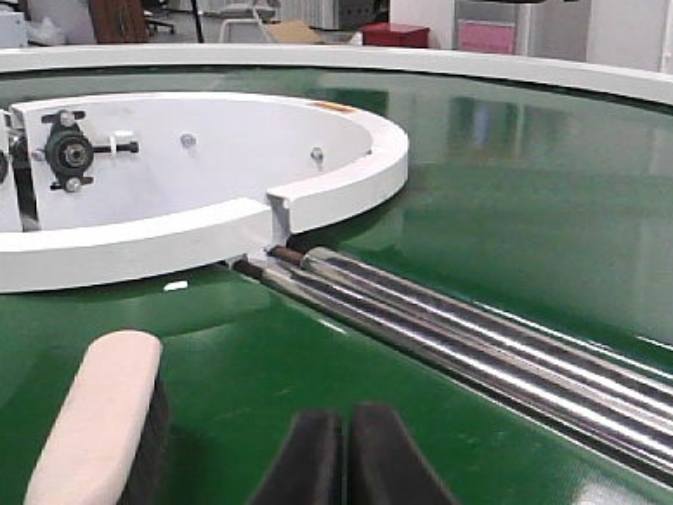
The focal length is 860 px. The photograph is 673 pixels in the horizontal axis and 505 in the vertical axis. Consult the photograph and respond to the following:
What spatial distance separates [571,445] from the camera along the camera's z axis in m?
0.442

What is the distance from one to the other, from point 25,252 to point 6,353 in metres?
0.094

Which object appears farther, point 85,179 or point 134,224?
point 85,179

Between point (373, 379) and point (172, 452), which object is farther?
point (373, 379)

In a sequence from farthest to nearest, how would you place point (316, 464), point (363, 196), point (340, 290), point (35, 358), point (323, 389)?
point (363, 196)
point (340, 290)
point (35, 358)
point (323, 389)
point (316, 464)

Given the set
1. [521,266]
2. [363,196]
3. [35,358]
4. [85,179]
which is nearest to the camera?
[35,358]

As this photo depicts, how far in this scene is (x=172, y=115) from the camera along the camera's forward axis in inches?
45.28

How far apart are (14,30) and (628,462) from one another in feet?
6.240

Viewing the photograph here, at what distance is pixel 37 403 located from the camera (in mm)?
488

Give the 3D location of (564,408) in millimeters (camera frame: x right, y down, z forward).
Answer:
(127, 87, 477)

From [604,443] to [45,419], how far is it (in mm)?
300

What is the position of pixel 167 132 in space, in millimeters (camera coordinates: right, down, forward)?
(-227, -161, 1154)

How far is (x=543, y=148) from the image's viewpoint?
1043 mm

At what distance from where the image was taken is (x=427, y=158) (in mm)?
1007

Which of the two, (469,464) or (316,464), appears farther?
(469,464)

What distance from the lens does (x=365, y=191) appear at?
776mm

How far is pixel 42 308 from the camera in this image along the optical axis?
23.82 inches

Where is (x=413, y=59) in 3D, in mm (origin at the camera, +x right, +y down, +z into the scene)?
(147, -363, 1614)

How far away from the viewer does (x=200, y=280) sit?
655 mm

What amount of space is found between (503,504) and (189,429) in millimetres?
170

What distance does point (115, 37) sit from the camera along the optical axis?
6.654ft

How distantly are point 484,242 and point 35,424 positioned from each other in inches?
16.05

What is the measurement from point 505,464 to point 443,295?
21.6 cm
